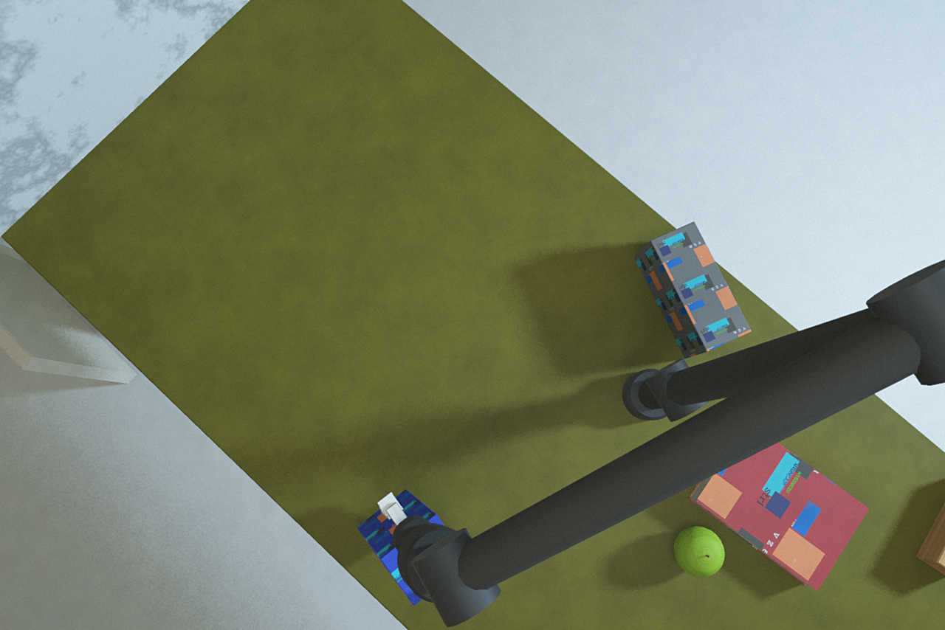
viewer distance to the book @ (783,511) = 880 mm.
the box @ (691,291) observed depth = 869 mm.
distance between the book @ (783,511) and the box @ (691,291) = 313 mm.
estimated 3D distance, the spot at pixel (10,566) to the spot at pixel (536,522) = 1788 mm.
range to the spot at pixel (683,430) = 455 mm.
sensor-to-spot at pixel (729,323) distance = 862 mm.
